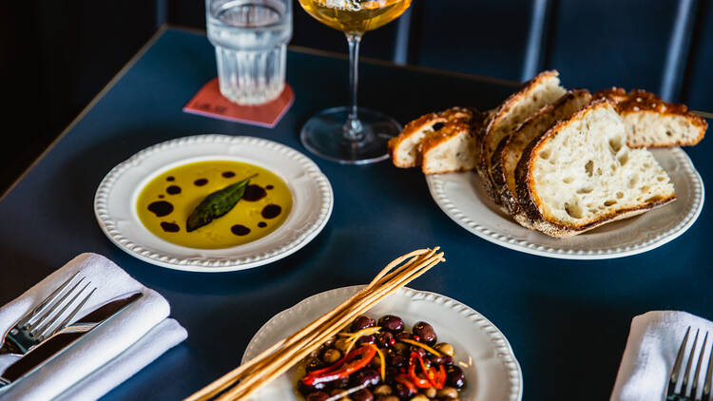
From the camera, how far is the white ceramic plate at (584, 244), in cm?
71.9 cm

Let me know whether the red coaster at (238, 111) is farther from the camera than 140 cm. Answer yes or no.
no

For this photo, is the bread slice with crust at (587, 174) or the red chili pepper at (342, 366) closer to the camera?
the red chili pepper

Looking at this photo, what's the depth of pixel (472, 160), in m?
0.791 m

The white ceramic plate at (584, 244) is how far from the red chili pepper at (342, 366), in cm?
20.1 cm

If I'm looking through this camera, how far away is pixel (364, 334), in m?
0.625 m

